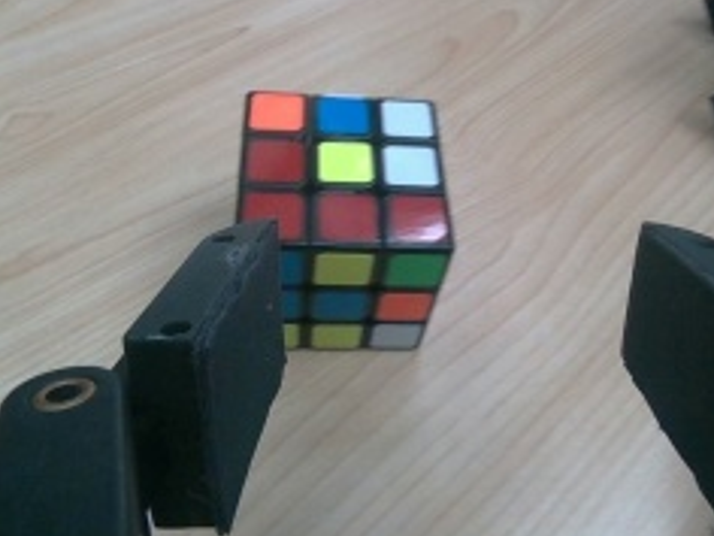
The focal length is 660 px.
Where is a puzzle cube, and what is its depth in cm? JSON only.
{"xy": [340, 152], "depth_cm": 18.1}
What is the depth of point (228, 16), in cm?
29.7
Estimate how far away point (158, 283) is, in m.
0.21
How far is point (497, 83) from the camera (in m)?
0.29
